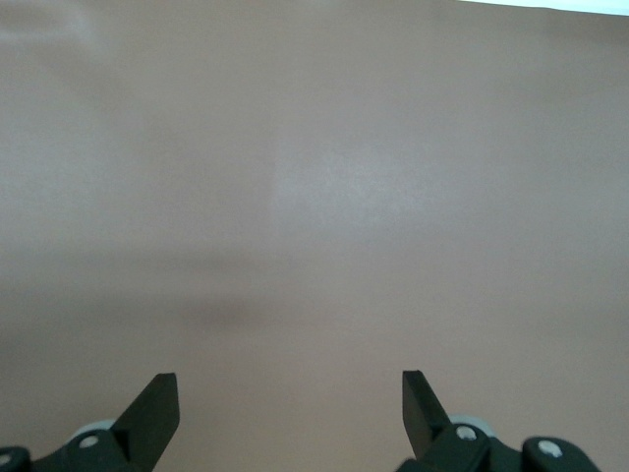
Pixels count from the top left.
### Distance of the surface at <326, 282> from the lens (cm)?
61.9 centimeters

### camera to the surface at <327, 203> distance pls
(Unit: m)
0.611 meters

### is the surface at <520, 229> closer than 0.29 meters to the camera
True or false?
False

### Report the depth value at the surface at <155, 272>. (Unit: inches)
23.6 inches

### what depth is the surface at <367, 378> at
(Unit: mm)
634 millimeters

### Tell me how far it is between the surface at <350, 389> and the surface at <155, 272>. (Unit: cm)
37.0 centimeters

